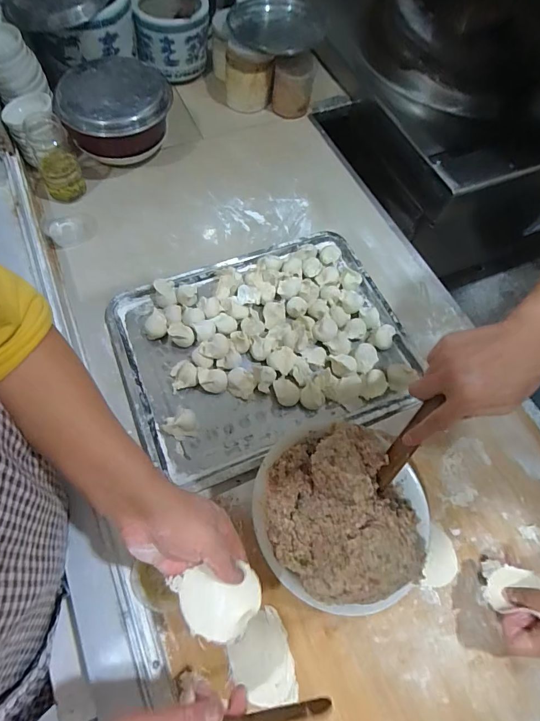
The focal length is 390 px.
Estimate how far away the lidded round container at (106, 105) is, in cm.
72.2
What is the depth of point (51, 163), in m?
0.647
